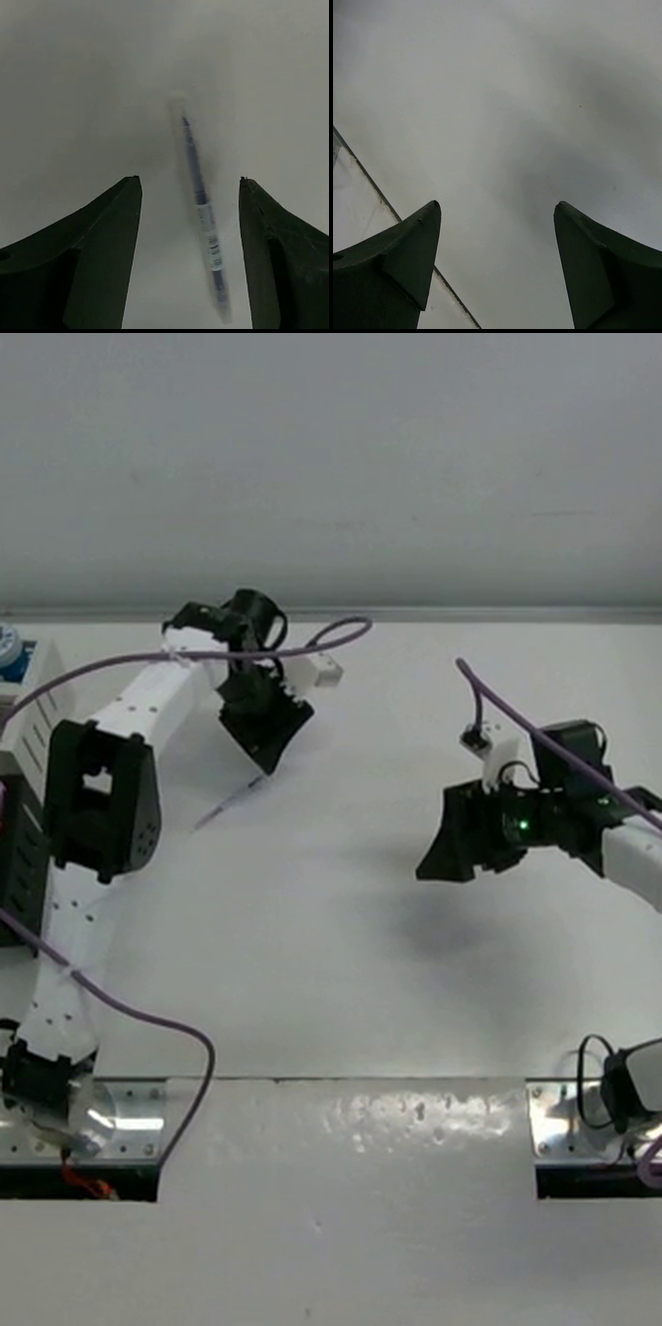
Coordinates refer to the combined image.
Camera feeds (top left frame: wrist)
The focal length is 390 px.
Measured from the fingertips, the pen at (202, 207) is 5.3 cm away.
